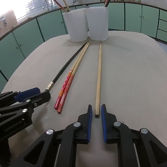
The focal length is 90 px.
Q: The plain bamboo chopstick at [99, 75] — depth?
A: About 16.3 cm
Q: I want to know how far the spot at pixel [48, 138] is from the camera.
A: About 5.5 cm
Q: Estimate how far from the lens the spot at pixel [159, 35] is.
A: About 112.8 cm
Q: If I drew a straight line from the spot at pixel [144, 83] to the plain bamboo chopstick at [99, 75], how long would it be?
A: About 8.5 cm
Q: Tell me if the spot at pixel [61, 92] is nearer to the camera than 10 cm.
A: No
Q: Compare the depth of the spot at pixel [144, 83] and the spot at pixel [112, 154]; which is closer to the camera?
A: The spot at pixel [112, 154]
